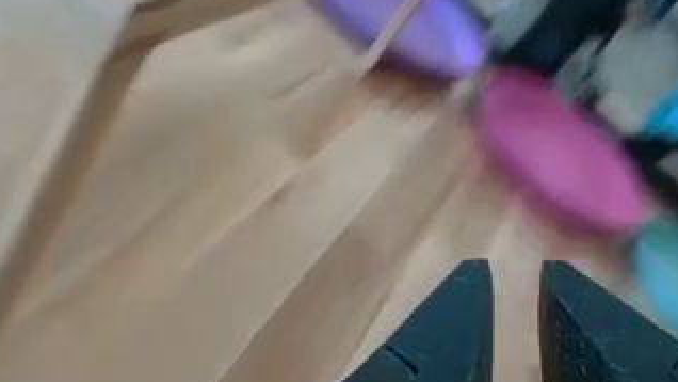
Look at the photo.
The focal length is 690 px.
Checking: how far is the spot at pixel 580,237 from the spot at pixel 92,214?
[A] 0.396m
[B] 0.789m
[C] 1.570m
[D] 0.199m
[A]
Could you estimate how far the spot at pixel 92,214 is from the camera?
[A] 0.203m
[B] 0.123m
[C] 0.335m
[C]
Tell me which of the spot at pixel 580,237 and the spot at pixel 86,308 is more distant from the lens.
[A] the spot at pixel 580,237
[B] the spot at pixel 86,308
[A]
Can you measure the spot at pixel 495,205 to the spot at pixel 320,265?
[A] 0.139m
[B] 0.196m
[C] 0.098m
[B]
quick check: the spot at pixel 320,265 or the spot at pixel 527,169 closer to cam?
[A] the spot at pixel 527,169
[B] the spot at pixel 320,265
[B]
the spot at pixel 399,201 further than 0.89m from cam
[A] No
[B] Yes
[A]
